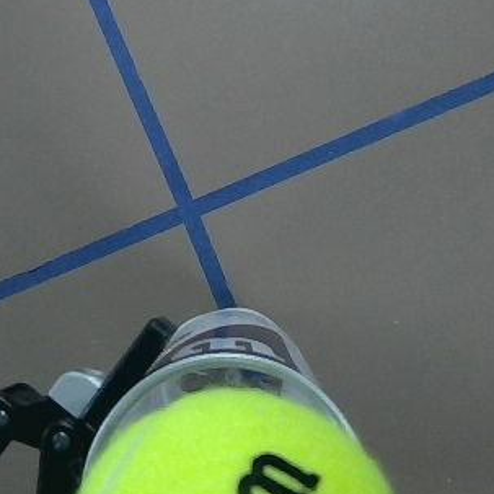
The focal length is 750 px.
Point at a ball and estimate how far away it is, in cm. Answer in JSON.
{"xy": [232, 470], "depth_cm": 12.9}
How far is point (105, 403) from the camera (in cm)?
21.9
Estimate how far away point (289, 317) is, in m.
0.408
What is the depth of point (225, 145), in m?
0.426
